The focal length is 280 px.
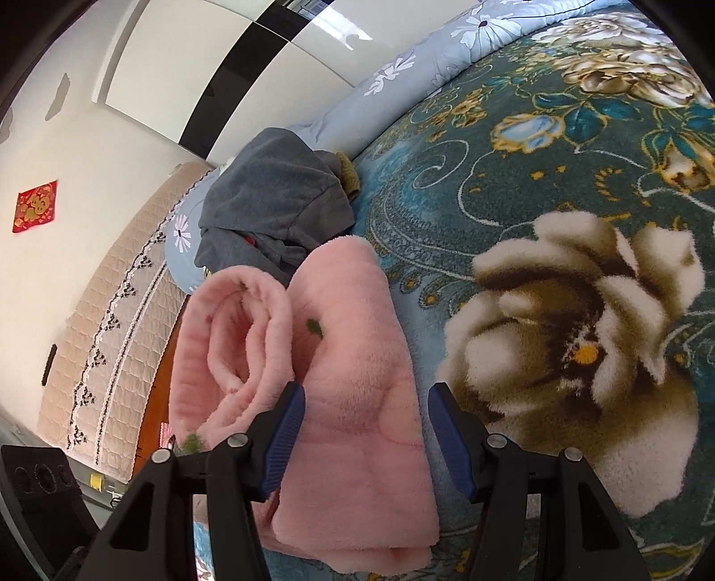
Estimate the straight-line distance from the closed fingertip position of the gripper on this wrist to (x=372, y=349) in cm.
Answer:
2.4

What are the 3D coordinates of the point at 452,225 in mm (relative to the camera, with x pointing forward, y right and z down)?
(199, 70, -70)

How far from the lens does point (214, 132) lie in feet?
4.597

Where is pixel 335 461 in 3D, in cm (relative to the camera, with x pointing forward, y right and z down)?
(10.9, -1.2, 6.4)

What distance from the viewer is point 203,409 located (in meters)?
0.146

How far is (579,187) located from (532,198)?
0.118 ft

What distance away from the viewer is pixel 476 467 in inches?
2.62

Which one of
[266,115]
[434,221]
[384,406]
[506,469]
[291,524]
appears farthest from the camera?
[266,115]

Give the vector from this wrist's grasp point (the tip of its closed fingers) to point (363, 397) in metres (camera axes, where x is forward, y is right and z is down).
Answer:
(0.000, -0.001, 0.004)

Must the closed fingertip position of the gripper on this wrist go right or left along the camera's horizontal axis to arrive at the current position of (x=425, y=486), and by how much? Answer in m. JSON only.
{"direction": "right", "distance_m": 0.028}

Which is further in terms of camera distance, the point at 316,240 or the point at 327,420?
the point at 316,240

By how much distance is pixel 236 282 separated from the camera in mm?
174

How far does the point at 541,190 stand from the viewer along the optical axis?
0.461ft

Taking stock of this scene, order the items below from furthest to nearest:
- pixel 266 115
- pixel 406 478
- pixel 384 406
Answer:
pixel 266 115 → pixel 384 406 → pixel 406 478

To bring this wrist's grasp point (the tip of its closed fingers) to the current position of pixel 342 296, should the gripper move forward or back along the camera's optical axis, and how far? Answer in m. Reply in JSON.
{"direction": "forward", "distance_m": 0.037}

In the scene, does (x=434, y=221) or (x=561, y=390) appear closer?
(x=561, y=390)

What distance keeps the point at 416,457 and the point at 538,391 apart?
6.5 cm

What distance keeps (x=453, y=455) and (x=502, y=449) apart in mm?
17

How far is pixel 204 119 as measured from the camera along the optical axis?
1.307 metres

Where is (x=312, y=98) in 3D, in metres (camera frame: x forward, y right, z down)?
(1.268, -0.308, -1.319)

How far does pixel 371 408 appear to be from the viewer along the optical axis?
13.0 centimetres

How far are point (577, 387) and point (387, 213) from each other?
9.87 inches

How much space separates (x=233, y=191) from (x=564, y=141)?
0.347m

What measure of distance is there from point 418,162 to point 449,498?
329mm

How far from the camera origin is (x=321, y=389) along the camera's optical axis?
13.1 centimetres

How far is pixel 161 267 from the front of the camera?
39.28 inches

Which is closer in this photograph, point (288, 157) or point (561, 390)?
point (561, 390)
